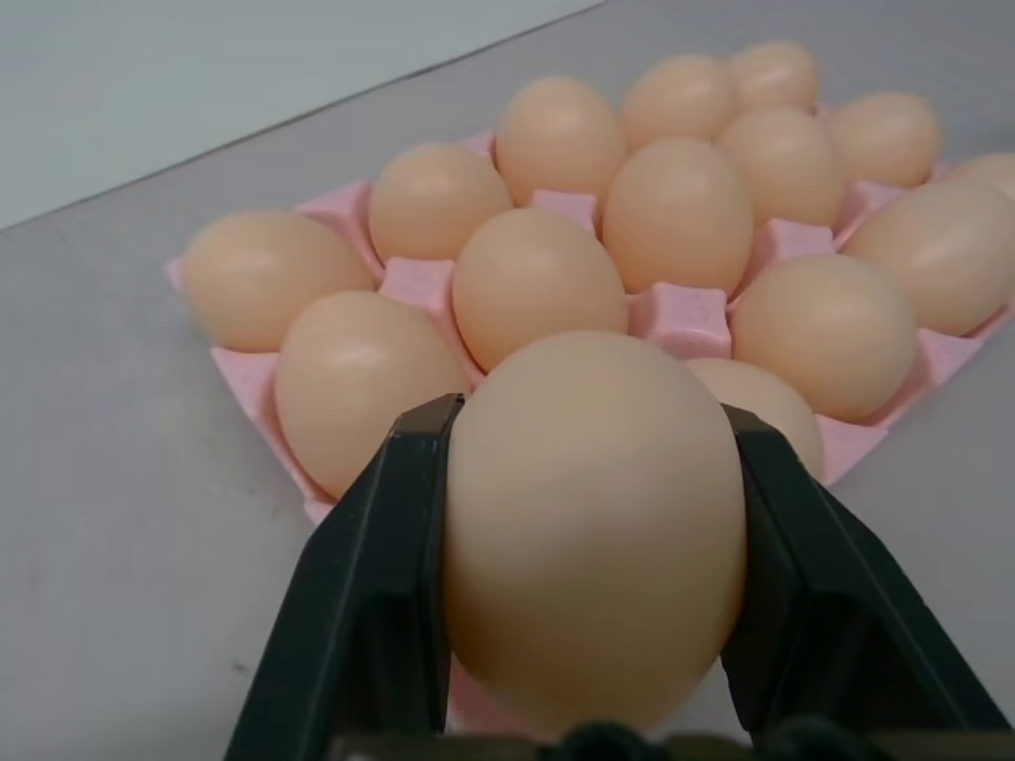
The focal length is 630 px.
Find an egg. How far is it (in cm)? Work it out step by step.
Position in the image: (256, 268)
Endpoints: (195, 317), (330, 231)
Size in pixels = √((330 − 195)² + (317 − 231)²) = 160 px
Real size ≈ 3.6 cm
Distance = focal length × real size / size in pixels = 630 × 3.6 / 160 = 14.2 cm
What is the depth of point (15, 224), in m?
0.192
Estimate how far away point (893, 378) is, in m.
0.134
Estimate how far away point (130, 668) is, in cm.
11.9
